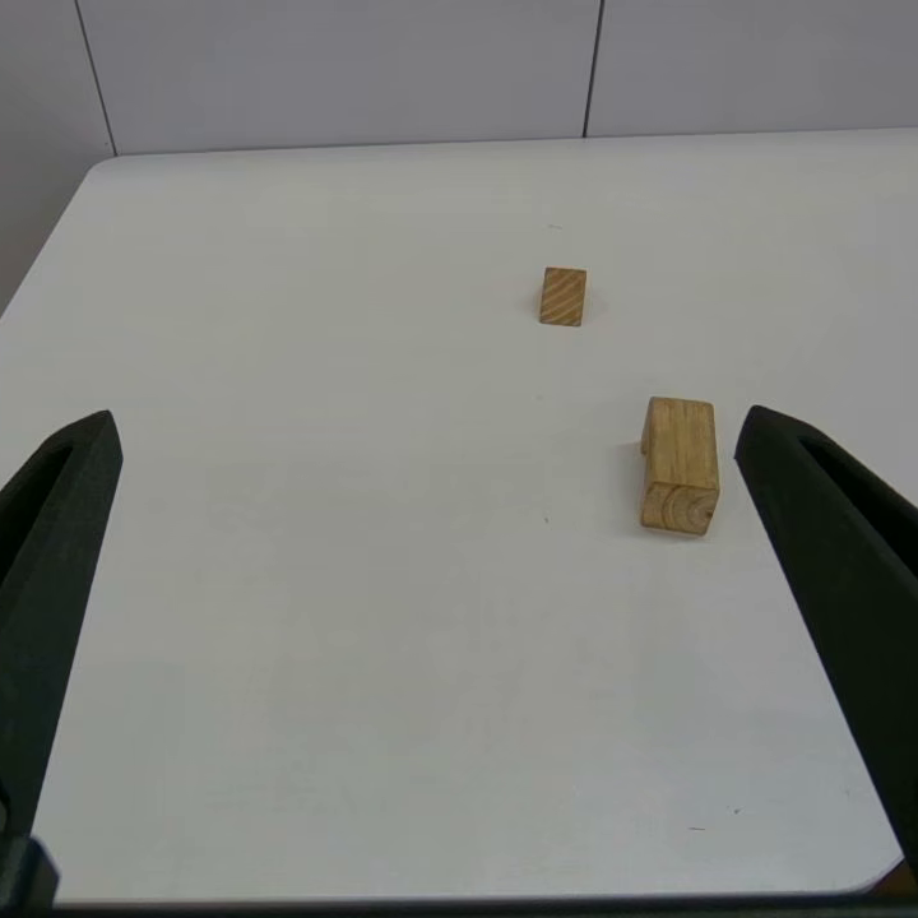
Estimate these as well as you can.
what is distance of the block at (677, 437) to the camera
Approx. 377 mm
How wide does the block at (677, 437) measure?
Approx. 31 mm
Give me the longest visible dimension of the block at (677, 437).
Approx. 65 mm
